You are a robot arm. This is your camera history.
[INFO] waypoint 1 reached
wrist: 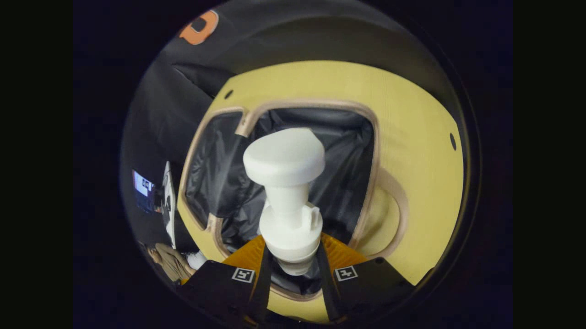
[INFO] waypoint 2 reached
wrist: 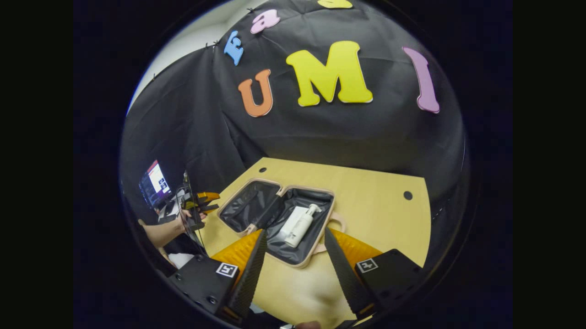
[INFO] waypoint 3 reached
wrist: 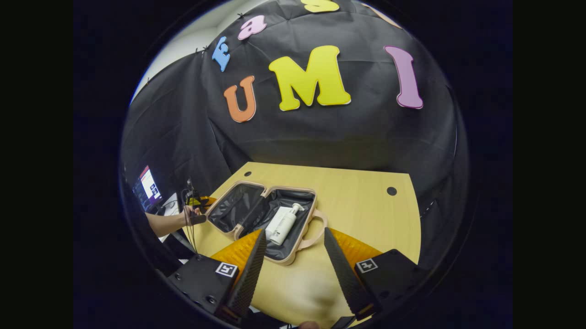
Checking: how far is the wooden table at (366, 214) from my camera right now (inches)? 19 inches
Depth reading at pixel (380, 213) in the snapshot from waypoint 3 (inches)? 19 inches
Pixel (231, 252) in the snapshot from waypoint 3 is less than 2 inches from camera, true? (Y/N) N
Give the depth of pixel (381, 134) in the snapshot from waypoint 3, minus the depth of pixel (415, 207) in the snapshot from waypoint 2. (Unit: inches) 6 inches
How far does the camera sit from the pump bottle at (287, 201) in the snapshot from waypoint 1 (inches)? 3 inches
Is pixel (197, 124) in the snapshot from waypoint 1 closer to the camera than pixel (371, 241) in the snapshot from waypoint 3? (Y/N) N
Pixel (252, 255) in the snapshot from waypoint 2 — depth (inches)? 4 inches
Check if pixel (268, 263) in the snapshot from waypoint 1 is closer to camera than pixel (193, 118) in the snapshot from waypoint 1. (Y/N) Y
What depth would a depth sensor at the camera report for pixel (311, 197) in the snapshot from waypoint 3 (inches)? 22 inches
